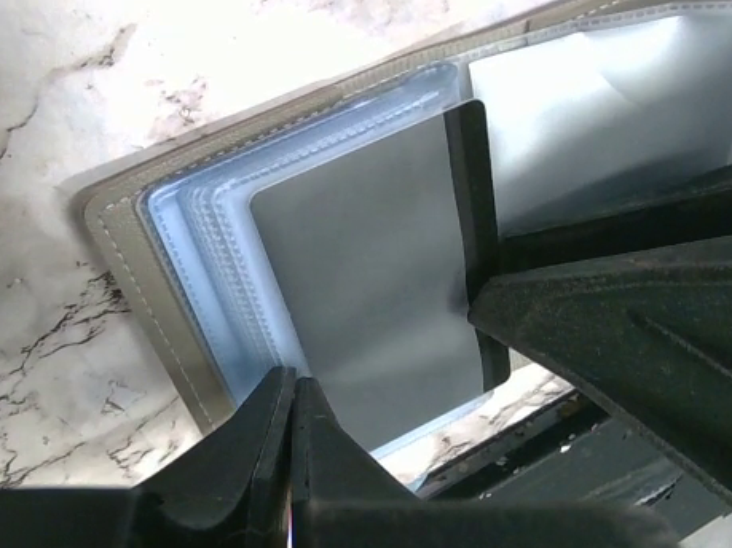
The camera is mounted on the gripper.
Operator: How far apart, point to point, are the marble table located at (123, 67) and the dark grey credit card located at (361, 290)? Measure in centimeters. Digits only.
Robot: 6.9
Operator: distance from the card holder located at (123, 250) to the spot at (206, 217)? Measure in centimeters. Digits only.
Robot: 1.9
Operator: What is the distance between the camera and the spot at (720, 136)? Measure in centimeters. Digits only.
Robot: 18.1
Operator: Does the spot at (436, 131) fall at a range of less than 10 cm from the camera? True or false?
Robot: False
Operator: Please report how much more distance separates the camera from the marble table located at (123, 67) than from the spot at (373, 539). Measure in centimeters. Digits only.
Robot: 8.5
Operator: From the camera's point of view, is the dark grey credit card located at (361, 290) more than 20 cm away? True or false?
Robot: False
Operator: What depth would a depth sensor at the camera report for the card holder located at (123, 250)? Measure in centimeters. Digits only.
Robot: 12.8
